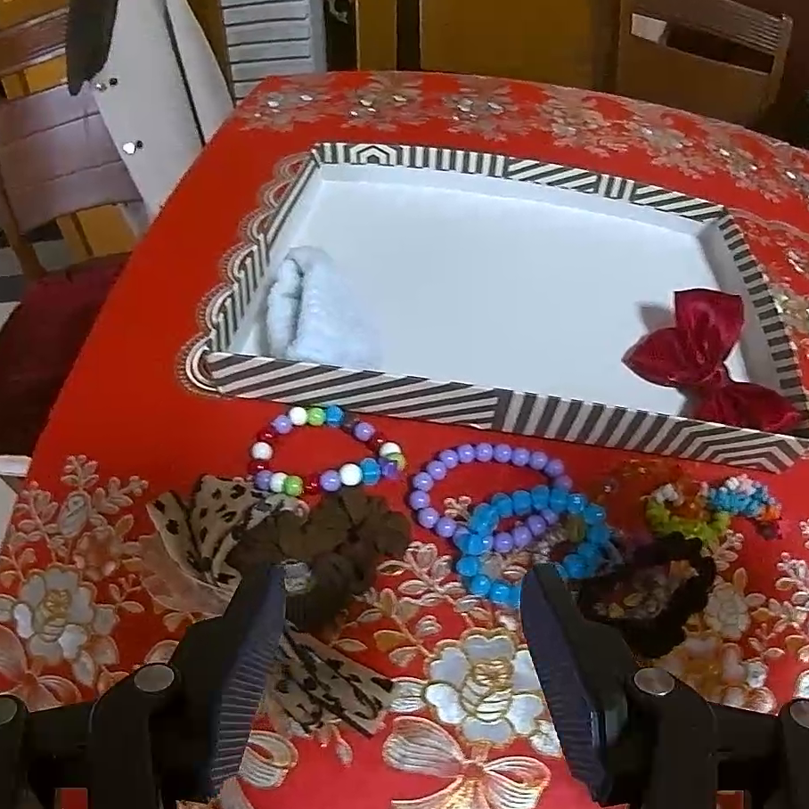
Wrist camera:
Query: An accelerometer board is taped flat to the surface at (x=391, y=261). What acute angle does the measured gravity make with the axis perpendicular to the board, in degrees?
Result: 0
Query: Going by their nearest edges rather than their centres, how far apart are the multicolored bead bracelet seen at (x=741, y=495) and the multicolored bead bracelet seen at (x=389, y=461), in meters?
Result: 0.153
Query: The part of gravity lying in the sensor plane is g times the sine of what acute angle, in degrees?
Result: 36
